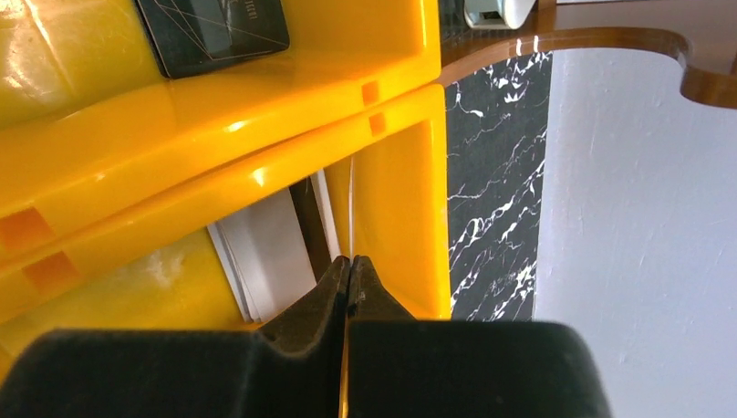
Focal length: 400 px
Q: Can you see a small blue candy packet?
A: no
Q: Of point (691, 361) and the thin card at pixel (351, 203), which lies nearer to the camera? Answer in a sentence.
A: It looks like the thin card at pixel (351, 203) is nearer.
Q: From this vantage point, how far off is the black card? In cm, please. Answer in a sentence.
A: It's about 14.6 cm away.
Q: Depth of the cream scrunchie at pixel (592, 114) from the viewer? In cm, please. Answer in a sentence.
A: The camera can't see the cream scrunchie from here.
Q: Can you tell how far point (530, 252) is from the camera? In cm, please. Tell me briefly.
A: About 46.3 cm from the camera.
